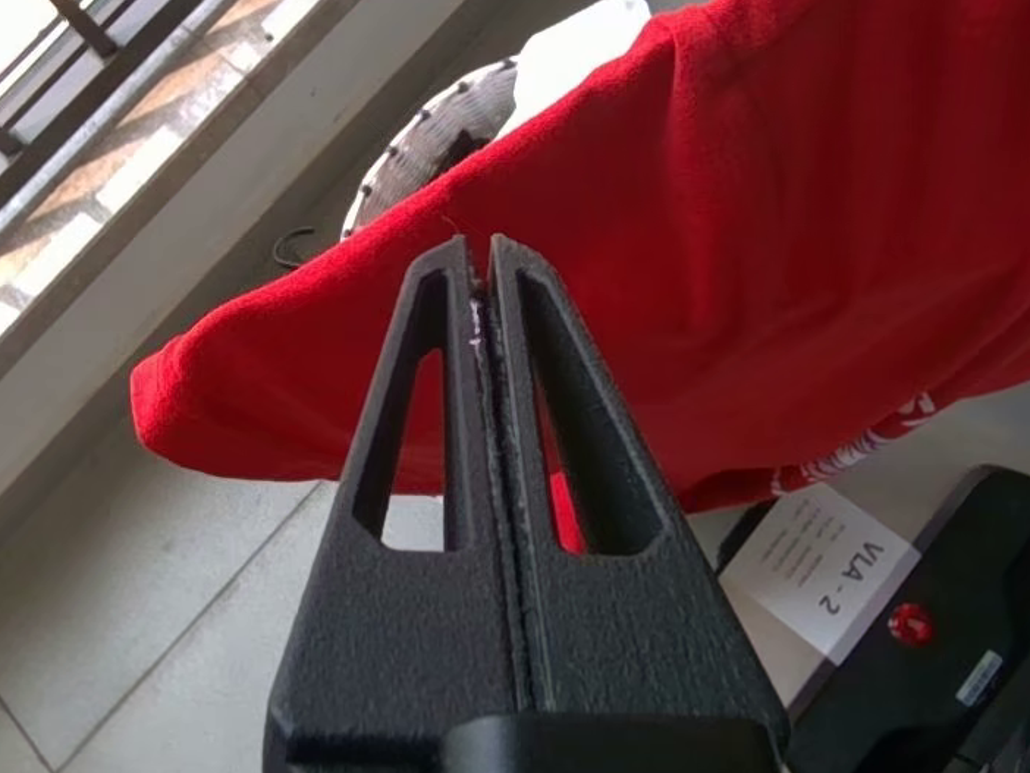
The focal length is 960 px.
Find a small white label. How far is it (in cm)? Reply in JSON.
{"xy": [819, 565], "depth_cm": 70.3}
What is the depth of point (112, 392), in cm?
113.7
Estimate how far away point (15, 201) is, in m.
0.94
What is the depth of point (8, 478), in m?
1.09
